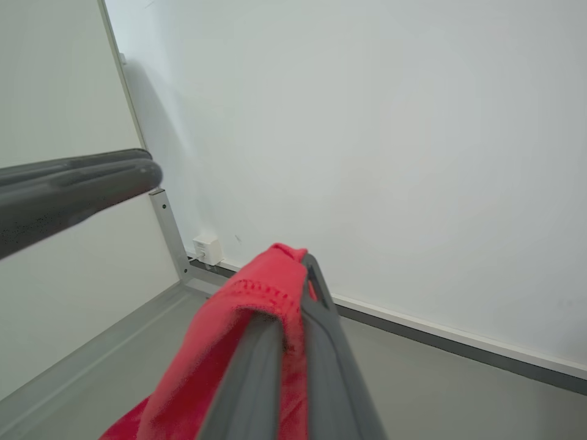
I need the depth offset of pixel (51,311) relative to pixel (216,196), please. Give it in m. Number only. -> -0.355
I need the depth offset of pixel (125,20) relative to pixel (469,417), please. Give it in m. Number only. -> 0.365
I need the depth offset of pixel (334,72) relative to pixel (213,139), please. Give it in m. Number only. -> -0.292
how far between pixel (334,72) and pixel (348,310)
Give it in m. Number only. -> 0.587
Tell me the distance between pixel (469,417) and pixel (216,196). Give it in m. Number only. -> 0.886
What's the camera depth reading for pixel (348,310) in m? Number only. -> 0.820
